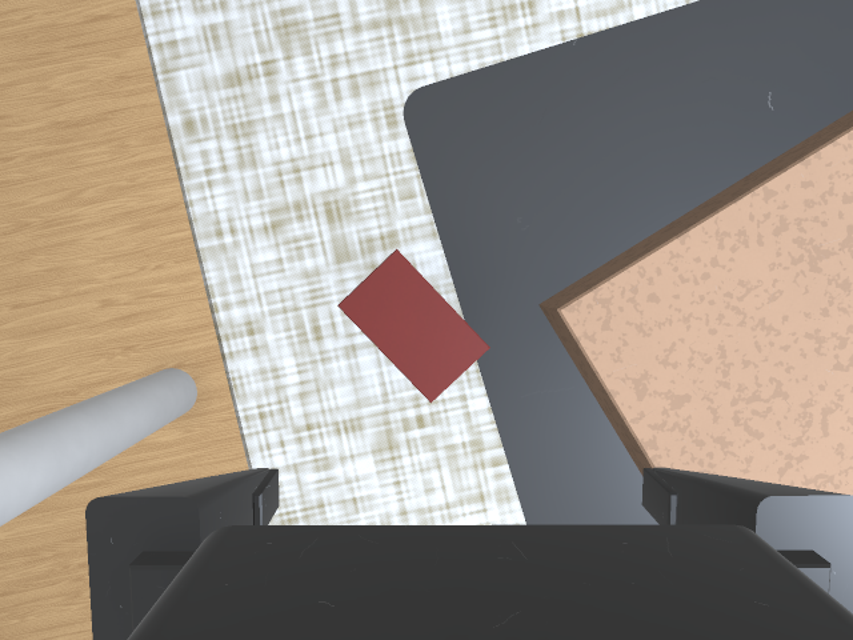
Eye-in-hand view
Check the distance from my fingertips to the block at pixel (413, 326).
48 millimetres

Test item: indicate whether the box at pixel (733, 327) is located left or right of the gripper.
right

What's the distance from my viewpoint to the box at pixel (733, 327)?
190 millimetres

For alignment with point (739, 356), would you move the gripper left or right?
right

